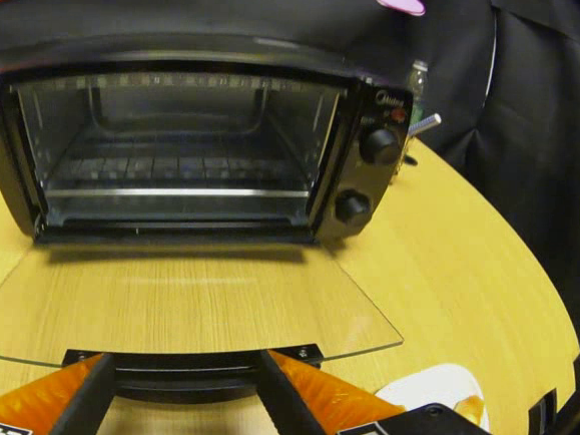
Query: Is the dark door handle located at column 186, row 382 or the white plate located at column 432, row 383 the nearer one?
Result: The dark door handle.
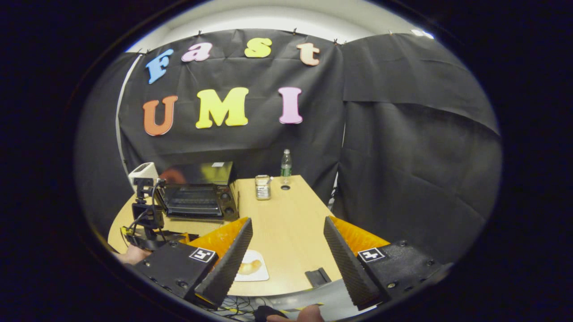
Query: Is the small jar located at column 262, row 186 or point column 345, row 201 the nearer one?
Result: The small jar located at column 262, row 186.
